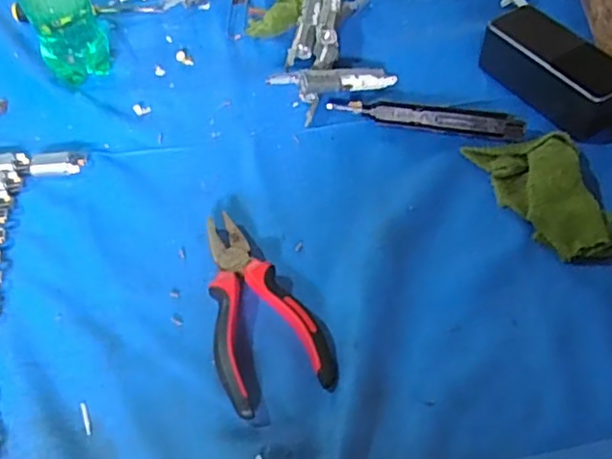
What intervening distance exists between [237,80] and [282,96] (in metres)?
0.053

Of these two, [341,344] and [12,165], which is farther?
[12,165]

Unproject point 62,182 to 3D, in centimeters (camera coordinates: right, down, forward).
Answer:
(-20.5, -3.9, 51.0)

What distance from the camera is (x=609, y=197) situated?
476mm

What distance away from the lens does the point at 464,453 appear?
36.9 cm

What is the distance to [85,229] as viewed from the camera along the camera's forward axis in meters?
0.484

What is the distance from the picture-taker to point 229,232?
1.504 ft

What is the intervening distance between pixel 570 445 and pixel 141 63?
499mm

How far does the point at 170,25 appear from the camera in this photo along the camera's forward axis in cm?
64.6

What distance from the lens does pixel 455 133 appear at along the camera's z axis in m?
0.523

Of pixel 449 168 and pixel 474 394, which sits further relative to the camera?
pixel 449 168

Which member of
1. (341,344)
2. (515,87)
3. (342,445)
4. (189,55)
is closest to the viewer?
(342,445)

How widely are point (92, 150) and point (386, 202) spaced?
0.857 ft

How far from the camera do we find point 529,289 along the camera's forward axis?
16.92 inches

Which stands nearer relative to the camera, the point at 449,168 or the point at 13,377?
the point at 13,377

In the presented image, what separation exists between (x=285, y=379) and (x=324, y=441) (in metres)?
0.049

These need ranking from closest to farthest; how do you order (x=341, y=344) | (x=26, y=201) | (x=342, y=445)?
(x=342, y=445), (x=341, y=344), (x=26, y=201)

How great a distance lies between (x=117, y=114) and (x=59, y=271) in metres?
0.171

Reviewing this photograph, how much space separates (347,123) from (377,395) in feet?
0.821

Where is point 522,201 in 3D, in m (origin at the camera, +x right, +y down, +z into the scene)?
(0.167, -0.022, 0.468)

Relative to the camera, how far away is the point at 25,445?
0.381 meters

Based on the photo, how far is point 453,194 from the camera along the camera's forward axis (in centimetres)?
48.4

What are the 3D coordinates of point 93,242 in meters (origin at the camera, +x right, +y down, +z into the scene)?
(-0.167, 0.010, 0.476)
